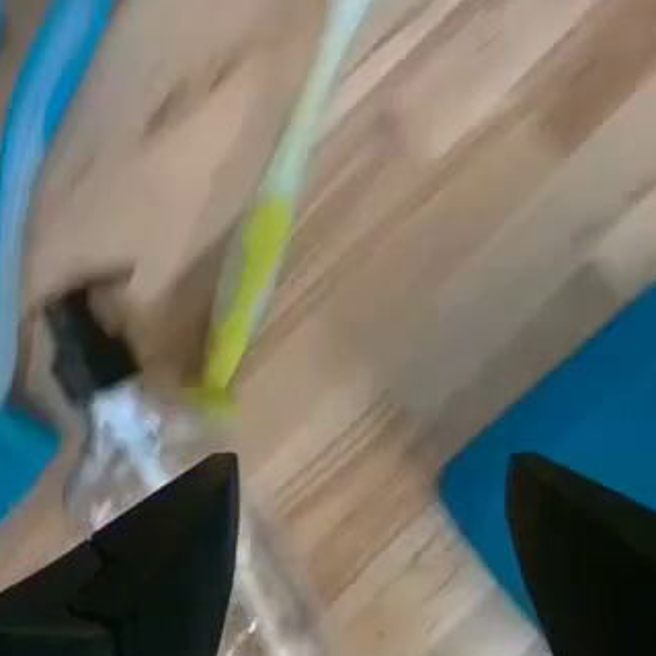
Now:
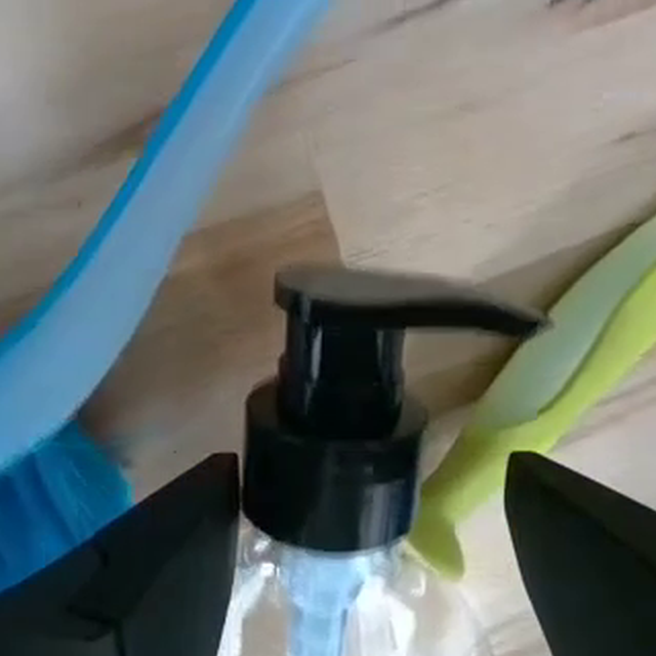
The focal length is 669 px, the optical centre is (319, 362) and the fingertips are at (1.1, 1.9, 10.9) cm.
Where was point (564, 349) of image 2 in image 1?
[237, 277]
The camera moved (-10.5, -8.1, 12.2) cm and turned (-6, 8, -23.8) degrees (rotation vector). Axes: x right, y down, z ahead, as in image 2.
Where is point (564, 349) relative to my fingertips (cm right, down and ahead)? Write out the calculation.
In image 1: (237, 277)
Lens distortion: small
Without the rotation = (237, 277) rotated by (6, -8, 23.8) degrees = (198, 157)
Shift in x = 198 - 564 = -366 px
Pixels from centre = 198 - 319 = -121 px
Depth = (focal length · move right - pixels from centre · move ahead) / shift = (669 · (-10.5) - (-121) · 12.2) / (-366) = (-7024.5 - (-1476.2)) / (-366) = -5548.3 / (-366) = 15.2 cm
Right of the camera = (x - centre x) · depth / focal length = (564 - 319) · 15.2 / 669 = 5.6 cm
Down from the camera = (y - centre y) · depth / focal length = (349 - 362) · 15.2 / 669 = -0.3 cm
From the fingertips = (right, down, depth) - fingertips = (5.6, -0.3, 15.2) - (1.1, 1.9, 10.9) = (4.5, -2.2, 4.3) cm
Would closing now pinch that exact spot? no
